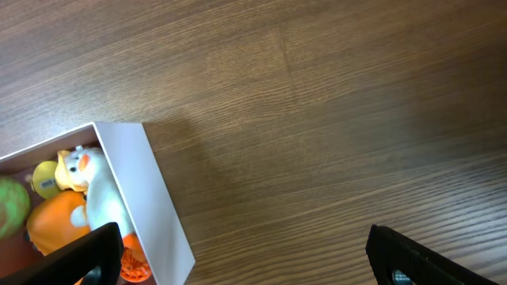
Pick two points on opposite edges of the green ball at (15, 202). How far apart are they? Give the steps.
True size ~ 5.8 cm
Edge pixels: (15, 180), (15, 232)
Apparent size = 232 - 180 = 52 px
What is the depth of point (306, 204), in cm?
31.5
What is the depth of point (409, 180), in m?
0.306
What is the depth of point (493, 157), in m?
0.299
